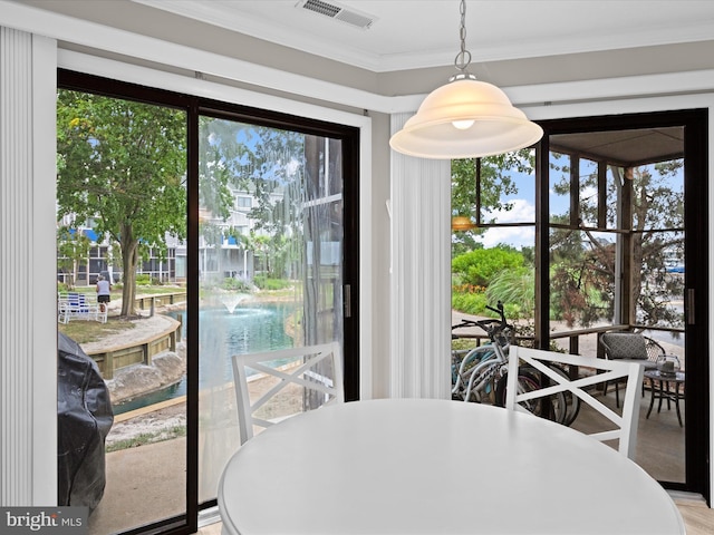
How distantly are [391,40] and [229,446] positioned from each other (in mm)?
2378

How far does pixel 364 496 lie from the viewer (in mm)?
1116

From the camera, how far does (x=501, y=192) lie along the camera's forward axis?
9.94ft

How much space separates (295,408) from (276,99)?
1740mm

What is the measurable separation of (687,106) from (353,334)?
2.22 m

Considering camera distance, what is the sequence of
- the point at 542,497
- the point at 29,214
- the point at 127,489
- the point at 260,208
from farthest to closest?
the point at 260,208 > the point at 127,489 > the point at 29,214 > the point at 542,497

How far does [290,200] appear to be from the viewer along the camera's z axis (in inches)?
112

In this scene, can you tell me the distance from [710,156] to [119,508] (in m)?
3.43

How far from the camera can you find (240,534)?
96cm

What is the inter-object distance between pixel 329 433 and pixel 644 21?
8.38ft

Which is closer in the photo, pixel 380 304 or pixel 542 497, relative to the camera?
pixel 542 497

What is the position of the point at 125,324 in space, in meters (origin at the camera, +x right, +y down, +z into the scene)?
(-1.06, 0.26, 2.26)

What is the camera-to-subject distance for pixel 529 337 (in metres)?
2.99

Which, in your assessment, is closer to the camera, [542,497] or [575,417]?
[542,497]

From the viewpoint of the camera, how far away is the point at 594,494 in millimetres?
1119

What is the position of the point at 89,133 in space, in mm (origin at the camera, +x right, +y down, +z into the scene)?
(-1167, -587, 2148)

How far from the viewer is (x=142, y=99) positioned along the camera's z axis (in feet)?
7.36

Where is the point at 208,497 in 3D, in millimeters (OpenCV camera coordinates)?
(-774, 1198, 2557)

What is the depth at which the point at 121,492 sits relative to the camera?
227 centimetres

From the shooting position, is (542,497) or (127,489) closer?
(542,497)

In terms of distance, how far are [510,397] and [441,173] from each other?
4.71ft

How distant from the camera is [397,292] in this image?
297 centimetres

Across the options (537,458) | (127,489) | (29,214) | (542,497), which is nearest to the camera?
(542,497)
